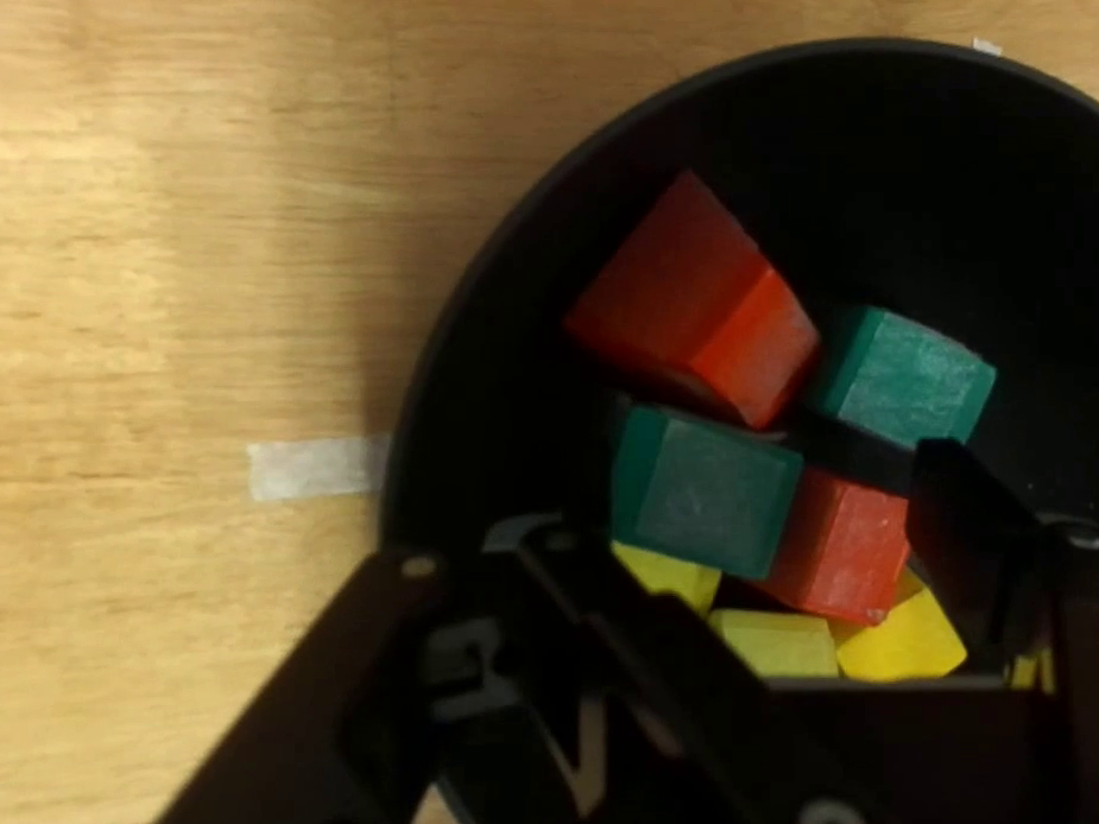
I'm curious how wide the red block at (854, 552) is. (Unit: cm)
2.6 cm

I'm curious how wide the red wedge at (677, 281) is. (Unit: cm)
3.1 cm

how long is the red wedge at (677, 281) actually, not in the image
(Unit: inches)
1.7 in

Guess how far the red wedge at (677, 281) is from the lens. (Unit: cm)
16.3 cm

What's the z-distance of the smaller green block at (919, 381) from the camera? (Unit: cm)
17.5 cm

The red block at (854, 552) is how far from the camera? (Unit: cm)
17.3 cm

